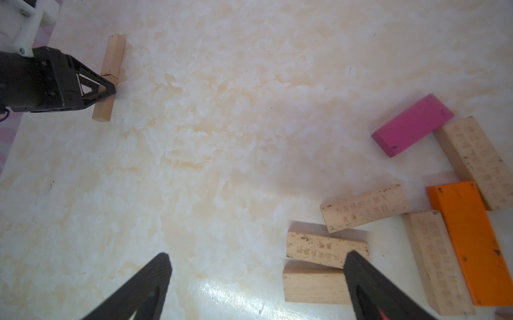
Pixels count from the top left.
Prompt: fingers -> the red block at (x=428, y=115): lateral, vertical, depth? A rough figure will do.
Response: right by 17 centimetres, then up by 5 centimetres, then forward by 11 centimetres

Prompt: Report fingertip-to-orange block at (x=455, y=198) range. A rough figure will do.
Response: 19 centimetres

Prompt: Side offset from my fingertips to the plain wooden block at (x=382, y=203)? A rough figure will do.
Response: right by 12 centimetres

Prompt: What's the remaining forward stroke to the plain wooden block at (x=382, y=203)? A rough figure will do.
Response: 7 centimetres

